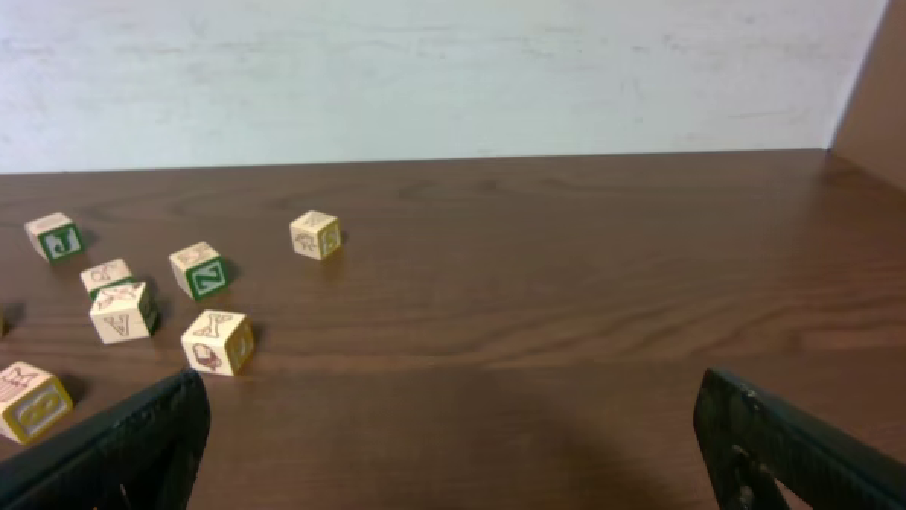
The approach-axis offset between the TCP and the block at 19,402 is 13 centimetres.
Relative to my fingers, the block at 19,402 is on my left.
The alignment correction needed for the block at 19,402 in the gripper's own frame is 23 centimetres to the left and 12 centimetres down.
